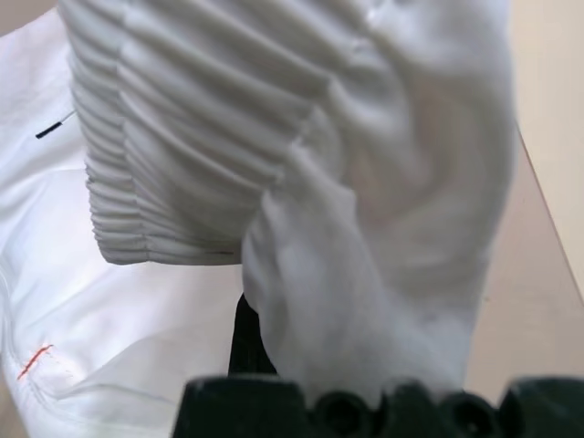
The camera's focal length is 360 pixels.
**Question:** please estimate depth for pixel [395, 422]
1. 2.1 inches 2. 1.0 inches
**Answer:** 1. 2.1 inches

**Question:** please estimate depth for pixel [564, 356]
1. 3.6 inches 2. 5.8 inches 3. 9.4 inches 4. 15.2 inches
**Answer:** 3. 9.4 inches

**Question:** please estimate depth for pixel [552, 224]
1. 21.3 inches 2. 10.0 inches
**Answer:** 2. 10.0 inches

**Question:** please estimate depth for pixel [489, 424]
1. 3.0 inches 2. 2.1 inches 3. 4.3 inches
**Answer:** 2. 2.1 inches

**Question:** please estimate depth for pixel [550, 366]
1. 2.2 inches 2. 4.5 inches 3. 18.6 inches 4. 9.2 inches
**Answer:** 4. 9.2 inches

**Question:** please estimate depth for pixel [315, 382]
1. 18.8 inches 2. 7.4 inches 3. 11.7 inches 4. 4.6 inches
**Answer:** 4. 4.6 inches

